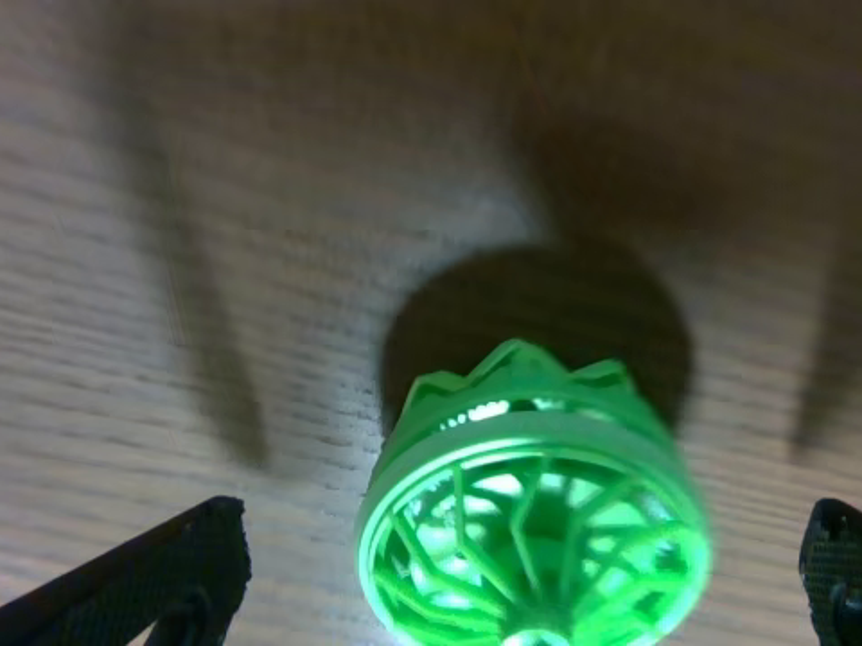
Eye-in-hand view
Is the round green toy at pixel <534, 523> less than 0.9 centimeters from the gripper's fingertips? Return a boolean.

false

